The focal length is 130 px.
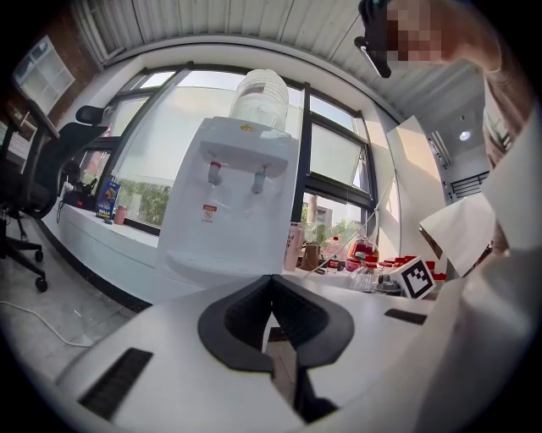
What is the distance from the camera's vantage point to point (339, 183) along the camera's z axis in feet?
3.474

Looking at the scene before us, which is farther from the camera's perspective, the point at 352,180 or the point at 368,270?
the point at 352,180

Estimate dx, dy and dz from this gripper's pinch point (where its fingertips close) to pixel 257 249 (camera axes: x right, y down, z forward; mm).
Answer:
(-35, 27, 183)

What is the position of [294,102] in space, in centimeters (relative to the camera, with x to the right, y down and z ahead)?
(28.8, -130.8, 119.9)

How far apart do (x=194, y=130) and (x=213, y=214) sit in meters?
1.102

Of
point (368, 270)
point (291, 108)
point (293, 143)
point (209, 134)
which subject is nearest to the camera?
point (209, 134)

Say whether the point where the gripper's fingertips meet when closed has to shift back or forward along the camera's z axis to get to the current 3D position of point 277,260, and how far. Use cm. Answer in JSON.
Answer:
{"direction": "forward", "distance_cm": 17.7}

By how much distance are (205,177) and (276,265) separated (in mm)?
279

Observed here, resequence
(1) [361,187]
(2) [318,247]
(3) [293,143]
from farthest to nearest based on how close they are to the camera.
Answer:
(1) [361,187] > (2) [318,247] > (3) [293,143]

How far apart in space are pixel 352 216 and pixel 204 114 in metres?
1.822

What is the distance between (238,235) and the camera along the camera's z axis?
29.5 cm

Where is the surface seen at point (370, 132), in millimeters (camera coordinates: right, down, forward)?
(1335, -1093, 1261)

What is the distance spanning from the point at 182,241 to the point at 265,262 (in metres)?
0.198

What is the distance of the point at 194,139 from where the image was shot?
28.4 cm

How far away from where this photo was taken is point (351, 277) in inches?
21.40

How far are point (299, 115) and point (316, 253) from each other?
137.8cm

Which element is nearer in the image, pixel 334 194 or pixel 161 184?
pixel 161 184

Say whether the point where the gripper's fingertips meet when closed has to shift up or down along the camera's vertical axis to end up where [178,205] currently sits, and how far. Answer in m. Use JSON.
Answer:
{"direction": "up", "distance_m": 0.076}

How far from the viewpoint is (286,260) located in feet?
2.183

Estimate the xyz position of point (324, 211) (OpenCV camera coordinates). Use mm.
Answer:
(516, -26, 1144)

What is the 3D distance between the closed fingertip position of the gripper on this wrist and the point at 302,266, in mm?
703

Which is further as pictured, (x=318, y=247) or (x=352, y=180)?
(x=352, y=180)

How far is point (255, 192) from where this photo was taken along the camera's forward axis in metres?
0.324

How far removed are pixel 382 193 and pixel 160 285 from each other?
173.2 centimetres

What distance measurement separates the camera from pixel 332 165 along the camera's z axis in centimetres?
117.7

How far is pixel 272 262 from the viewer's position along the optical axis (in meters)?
0.285

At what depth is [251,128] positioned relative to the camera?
1.039 feet
